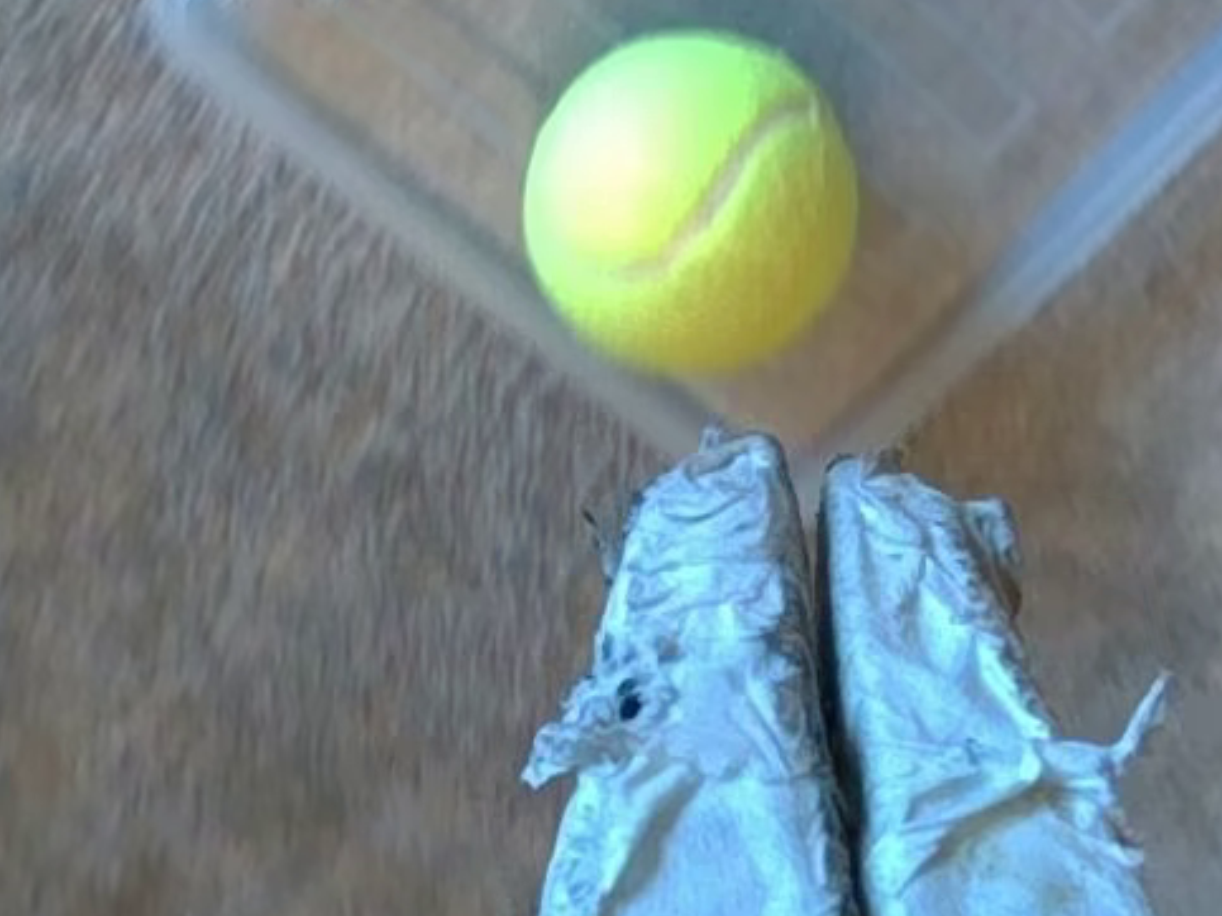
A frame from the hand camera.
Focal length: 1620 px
narrower than 3.2 in, the fuzzy yellow-green tennis ball at (686, 180)?
=> yep
